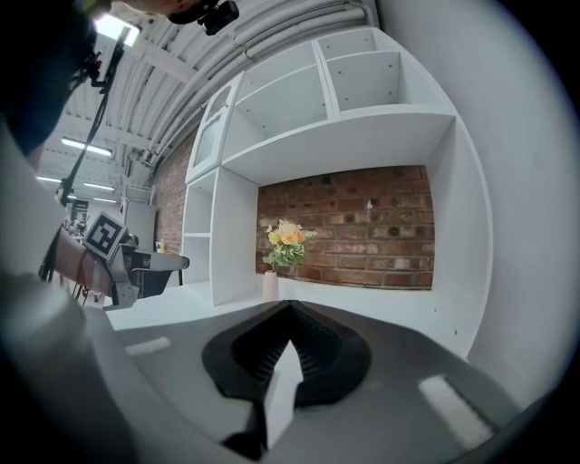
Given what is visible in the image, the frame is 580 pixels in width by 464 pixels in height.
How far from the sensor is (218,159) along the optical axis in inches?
16.56

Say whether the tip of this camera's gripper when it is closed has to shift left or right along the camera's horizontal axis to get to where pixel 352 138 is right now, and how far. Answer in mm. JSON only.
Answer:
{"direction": "right", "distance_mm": 165}

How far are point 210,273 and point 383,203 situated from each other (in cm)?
67.1

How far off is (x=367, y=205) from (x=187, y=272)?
0.84 meters

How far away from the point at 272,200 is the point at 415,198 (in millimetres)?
633

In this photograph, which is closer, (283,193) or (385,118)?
(385,118)

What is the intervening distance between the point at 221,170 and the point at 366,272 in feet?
2.16

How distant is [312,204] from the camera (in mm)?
589

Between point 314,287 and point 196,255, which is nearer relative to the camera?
point 314,287

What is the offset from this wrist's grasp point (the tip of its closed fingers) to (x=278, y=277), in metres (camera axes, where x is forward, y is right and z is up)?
(0.452, -0.042, -0.143)

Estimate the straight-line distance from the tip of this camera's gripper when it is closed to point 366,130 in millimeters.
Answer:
376

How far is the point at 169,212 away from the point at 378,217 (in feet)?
7.20

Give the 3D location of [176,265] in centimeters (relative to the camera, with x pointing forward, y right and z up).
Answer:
(20.5, -21.0, -6.2)

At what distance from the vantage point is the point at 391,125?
218mm

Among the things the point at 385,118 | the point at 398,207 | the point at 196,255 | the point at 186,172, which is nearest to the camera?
the point at 385,118

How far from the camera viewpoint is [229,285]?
0.47 m

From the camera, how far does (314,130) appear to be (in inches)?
10.80

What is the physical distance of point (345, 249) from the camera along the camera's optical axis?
0.52 meters

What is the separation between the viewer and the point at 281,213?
65.7 centimetres

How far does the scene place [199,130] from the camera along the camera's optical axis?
0.56 meters

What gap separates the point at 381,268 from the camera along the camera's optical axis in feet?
1.48

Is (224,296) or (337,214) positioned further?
(337,214)

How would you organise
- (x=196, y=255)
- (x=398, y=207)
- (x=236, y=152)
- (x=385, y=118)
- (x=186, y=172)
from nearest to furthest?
(x=385, y=118), (x=398, y=207), (x=236, y=152), (x=196, y=255), (x=186, y=172)

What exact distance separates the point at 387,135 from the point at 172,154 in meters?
2.96

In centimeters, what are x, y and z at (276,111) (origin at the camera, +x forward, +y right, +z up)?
(49.8, -6.0, 54.1)

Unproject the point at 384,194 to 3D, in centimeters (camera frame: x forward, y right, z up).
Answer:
(45.6, 36.5, 14.4)

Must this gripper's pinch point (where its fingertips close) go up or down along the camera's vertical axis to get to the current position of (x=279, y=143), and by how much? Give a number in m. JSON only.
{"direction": "up", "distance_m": 0.290}
